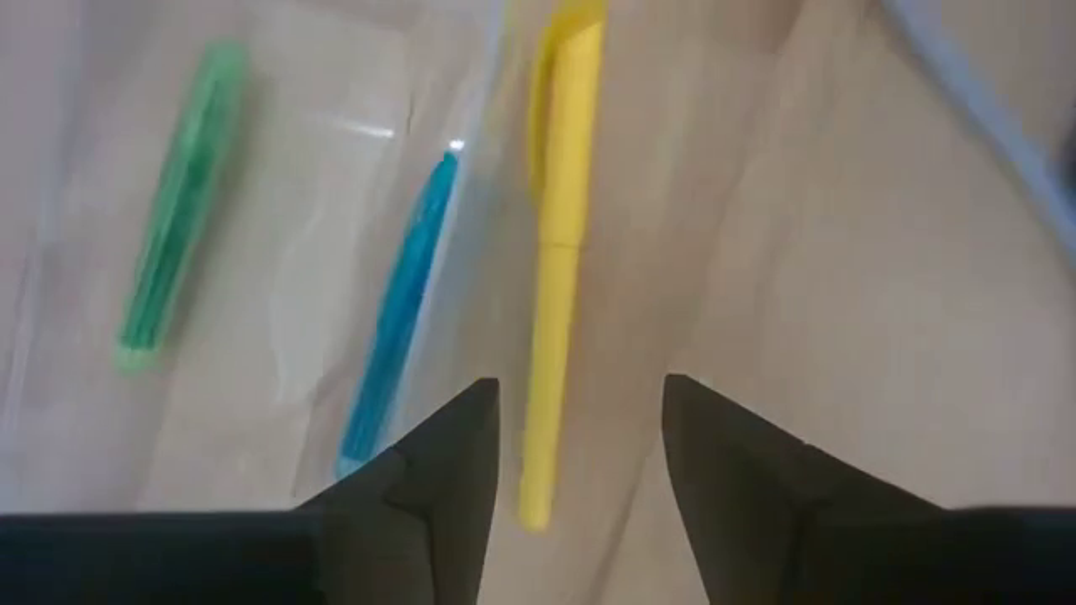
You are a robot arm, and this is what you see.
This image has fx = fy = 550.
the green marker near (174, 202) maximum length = 0.093 m.
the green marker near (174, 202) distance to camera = 0.142 m.
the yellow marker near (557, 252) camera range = 0.131 m.
